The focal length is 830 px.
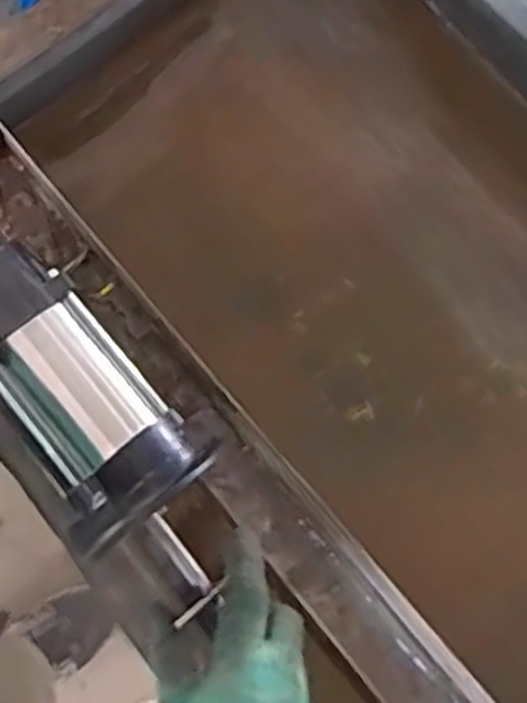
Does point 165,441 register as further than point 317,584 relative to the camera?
No

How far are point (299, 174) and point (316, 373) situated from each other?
200 mm

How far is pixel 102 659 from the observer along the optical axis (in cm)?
133.5

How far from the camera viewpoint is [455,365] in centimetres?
85.8

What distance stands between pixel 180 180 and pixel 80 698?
868 mm

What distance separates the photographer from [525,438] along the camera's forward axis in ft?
2.753

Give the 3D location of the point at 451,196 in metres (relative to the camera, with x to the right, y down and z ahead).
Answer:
(0.180, -0.156, 0.845)

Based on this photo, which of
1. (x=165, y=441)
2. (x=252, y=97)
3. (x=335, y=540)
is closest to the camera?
(x=165, y=441)

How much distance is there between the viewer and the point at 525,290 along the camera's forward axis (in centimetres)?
85.0

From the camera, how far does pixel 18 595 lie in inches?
50.87

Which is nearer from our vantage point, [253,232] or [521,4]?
[521,4]

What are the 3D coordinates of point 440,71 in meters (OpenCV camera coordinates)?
(0.165, -0.271, 0.805)

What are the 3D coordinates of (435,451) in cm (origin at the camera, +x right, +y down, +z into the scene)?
(15.5, 8.9, 84.9)

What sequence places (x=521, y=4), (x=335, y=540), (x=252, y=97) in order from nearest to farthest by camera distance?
(x=335, y=540) < (x=521, y=4) < (x=252, y=97)

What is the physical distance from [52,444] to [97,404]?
0.125 feet

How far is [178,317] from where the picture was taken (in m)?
0.851

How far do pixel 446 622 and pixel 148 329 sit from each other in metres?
0.393

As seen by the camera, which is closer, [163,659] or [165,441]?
[165,441]

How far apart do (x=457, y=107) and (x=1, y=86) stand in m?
0.433

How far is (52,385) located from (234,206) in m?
0.371

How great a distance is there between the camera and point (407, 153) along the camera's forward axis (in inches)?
32.85

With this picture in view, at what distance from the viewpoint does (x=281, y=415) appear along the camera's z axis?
2.800 feet

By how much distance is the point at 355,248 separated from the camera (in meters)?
0.857
